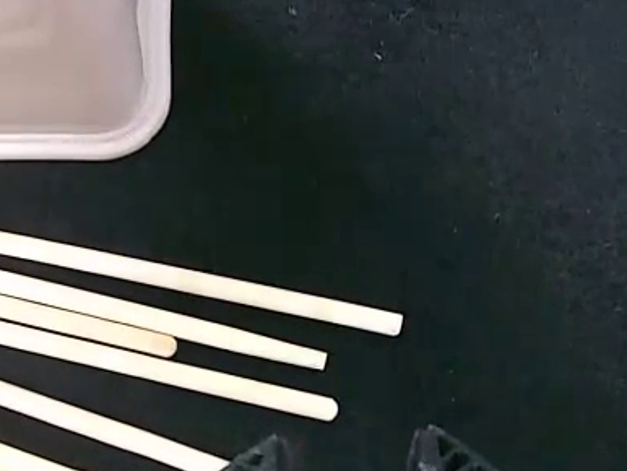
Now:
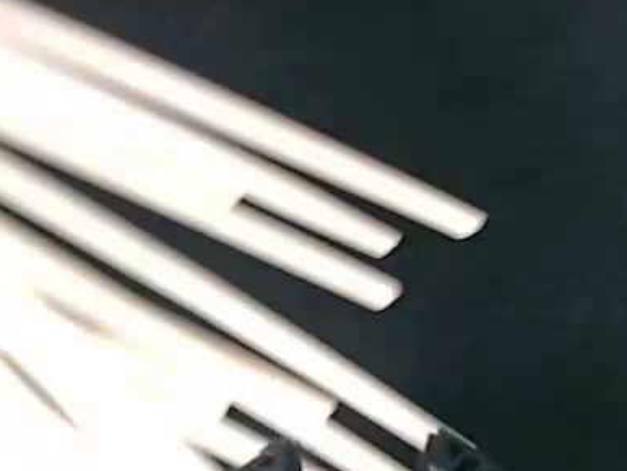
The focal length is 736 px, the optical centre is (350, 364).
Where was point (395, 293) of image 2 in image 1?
[335, 407]
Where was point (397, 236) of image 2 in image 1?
[326, 358]
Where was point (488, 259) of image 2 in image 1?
[417, 358]
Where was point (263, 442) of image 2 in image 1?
out of view
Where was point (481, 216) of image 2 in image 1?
[399, 317]
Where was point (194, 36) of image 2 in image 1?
[106, 230]
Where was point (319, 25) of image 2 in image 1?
[214, 192]
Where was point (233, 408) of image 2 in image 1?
out of view
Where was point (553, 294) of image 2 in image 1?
[488, 377]
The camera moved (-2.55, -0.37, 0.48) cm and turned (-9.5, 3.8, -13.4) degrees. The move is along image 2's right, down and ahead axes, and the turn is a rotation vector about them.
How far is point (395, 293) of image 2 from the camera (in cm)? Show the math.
Match in image 1: (335, 407)
Lens distortion: small
Without the rotation = (335, 407) rotated by (9.5, -3.8, 13.4) degrees = (291, 275)
Disparity in x = 291 − 395 = -104 px
Pixels from centre = 291 − 350 = -59 px
Depth = (focal length × move right − pixels from centre × move ahead) / disparity = (736 × (-2.55) − (-59) × 0.48) / (-104) = (-1876.8 − (-28.32)) / (-104) = -1848.48 / (-104) = 17.8 cm
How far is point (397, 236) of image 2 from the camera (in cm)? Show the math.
Match in image 1: (326, 358)
Lens distortion: small
Without the rotation = (326, 358) rotated by (9.5, -3.8, 13.4) degrees = (293, 224)
Disparity in x = 293 − 397 = -104 px
Pixels from centre = 293 − 350 = -57 px
Depth = (focal length × move right − pixels from centre × move ahead) / disparity = (736 × (-2.55) − (-57) × 0.48) / (-104) = (-1876.8 − (-27.36)) / (-104) = -1849.44 / (-104) = 17.8 cm
